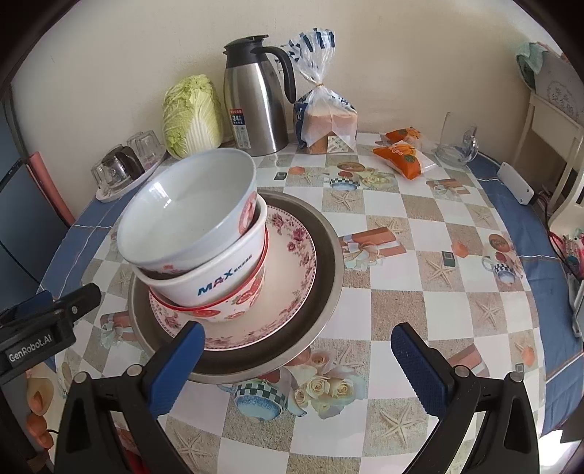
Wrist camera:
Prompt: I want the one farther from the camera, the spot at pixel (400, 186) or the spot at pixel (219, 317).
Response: The spot at pixel (400, 186)

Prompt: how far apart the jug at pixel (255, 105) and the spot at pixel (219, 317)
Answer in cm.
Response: 40.4 centimeters

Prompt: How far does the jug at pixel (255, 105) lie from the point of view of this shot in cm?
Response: 36.7 centimeters

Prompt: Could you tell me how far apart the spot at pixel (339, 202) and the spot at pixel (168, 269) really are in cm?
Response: 27.9 centimeters

